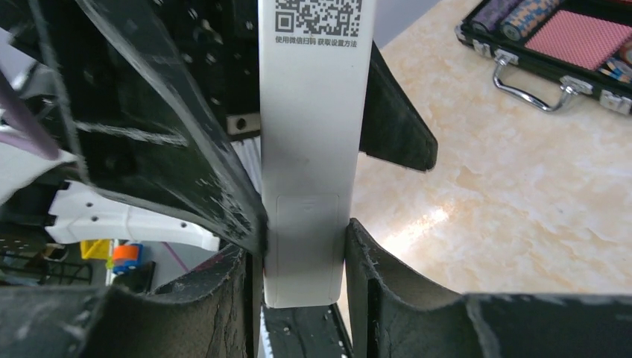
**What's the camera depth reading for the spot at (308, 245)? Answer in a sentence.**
It's about 126 mm away.

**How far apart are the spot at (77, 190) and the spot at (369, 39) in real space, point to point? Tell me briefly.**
~418 mm

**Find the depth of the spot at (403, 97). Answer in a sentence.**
I'd say 132 mm.

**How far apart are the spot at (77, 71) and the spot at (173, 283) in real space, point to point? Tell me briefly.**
Close to 75 mm.

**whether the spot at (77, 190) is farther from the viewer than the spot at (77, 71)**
Yes

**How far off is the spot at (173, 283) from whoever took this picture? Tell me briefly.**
77 mm or so.

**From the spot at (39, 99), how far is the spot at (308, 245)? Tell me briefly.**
Somewhere around 200 mm.

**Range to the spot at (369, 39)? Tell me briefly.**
Roughly 99 mm from the viewpoint.

